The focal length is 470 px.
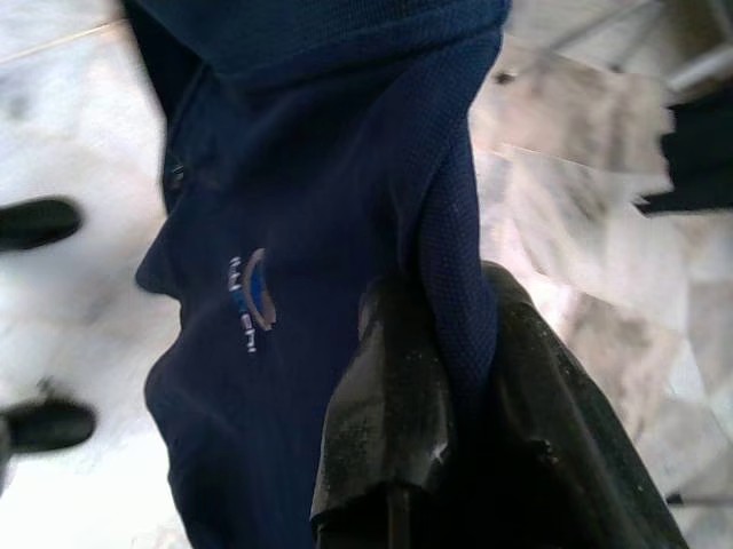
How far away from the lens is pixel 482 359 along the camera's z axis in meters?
0.062

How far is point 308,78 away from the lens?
0.104 m

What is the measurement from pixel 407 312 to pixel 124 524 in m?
0.747

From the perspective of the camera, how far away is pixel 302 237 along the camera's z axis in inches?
4.59

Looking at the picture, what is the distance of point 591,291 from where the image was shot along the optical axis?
98.9cm

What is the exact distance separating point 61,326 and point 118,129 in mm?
306

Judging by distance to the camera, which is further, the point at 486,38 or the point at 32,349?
the point at 32,349

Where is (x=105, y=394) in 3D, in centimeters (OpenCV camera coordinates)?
(-36.8, 17.7, 63.9)

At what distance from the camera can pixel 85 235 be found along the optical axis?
2.179 ft

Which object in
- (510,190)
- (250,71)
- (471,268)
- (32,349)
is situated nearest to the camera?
(471,268)

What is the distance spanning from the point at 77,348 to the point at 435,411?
71.8cm

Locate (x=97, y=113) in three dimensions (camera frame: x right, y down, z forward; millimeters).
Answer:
(-413, -236, 697)

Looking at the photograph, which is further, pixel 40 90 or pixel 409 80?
pixel 40 90

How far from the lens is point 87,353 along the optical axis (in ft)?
2.095

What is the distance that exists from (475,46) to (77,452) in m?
0.746

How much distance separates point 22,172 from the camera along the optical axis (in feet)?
2.141

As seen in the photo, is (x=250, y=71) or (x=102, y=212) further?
(x=102, y=212)

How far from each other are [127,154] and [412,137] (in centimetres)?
75.2

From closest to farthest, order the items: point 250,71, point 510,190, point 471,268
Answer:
point 471,268
point 250,71
point 510,190

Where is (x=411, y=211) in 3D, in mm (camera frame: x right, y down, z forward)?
(7, -9, 68)

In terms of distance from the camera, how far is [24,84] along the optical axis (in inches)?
26.45

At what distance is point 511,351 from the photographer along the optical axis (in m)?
0.060

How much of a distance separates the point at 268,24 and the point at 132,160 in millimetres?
698
